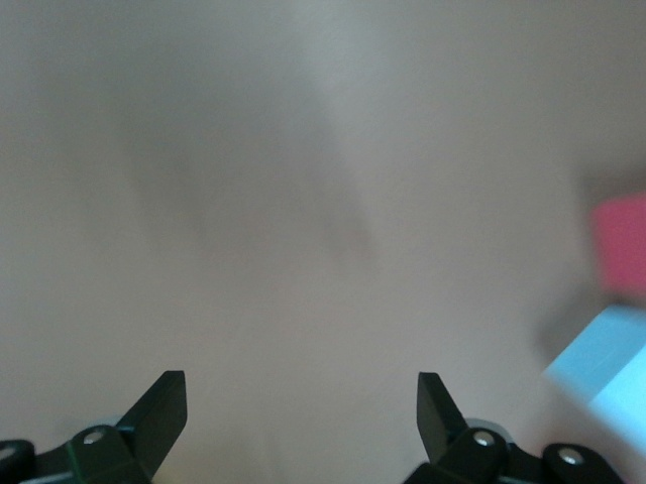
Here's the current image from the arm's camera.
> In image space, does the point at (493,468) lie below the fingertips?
yes
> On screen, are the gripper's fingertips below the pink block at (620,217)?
yes
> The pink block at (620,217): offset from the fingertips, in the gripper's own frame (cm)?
right by 20.5 centimeters / up by 7.3 centimeters / forward by 10.0 centimeters
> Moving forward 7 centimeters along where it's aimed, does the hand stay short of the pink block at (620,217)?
yes
